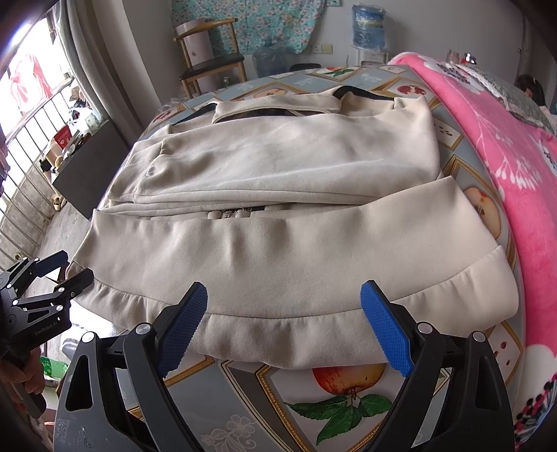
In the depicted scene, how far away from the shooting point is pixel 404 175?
6.68 inches

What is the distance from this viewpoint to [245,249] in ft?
0.555

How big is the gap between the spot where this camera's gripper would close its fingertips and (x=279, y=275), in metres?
0.026

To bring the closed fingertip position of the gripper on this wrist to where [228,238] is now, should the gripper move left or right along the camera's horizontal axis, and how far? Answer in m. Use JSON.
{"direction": "left", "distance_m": 0.048}

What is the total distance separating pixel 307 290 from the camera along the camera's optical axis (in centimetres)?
14.6

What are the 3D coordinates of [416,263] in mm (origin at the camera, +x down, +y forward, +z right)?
(27, 137, 99)

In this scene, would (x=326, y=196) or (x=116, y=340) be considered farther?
(x=326, y=196)

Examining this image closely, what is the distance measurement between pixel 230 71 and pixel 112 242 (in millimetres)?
1793

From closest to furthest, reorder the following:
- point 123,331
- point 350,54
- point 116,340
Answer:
point 116,340
point 123,331
point 350,54

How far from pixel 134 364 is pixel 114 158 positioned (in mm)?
1517

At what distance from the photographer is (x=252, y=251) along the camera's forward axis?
16.8cm

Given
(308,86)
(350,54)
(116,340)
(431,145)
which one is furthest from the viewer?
(350,54)

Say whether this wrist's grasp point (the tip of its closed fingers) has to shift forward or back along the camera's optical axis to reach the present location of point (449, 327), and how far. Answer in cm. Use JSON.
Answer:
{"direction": "back", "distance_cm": 2.4}

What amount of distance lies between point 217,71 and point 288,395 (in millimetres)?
1366

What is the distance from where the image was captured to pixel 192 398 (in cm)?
11.7

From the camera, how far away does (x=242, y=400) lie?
117 mm

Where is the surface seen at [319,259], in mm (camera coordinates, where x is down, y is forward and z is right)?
(23, 158, 26)

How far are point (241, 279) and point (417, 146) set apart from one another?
230mm

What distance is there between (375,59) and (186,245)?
1.742m

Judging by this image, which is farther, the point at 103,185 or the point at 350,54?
the point at 350,54

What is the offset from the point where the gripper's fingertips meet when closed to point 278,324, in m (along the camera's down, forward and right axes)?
(0.028, 0.003, -0.005)

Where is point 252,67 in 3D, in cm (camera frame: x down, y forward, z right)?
(-130.7, 136.3, -25.8)

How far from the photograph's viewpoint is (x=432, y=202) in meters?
0.157

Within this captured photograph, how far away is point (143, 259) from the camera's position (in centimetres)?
18.2

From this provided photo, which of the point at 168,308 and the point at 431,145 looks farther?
the point at 431,145

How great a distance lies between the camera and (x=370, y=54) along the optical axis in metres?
1.078
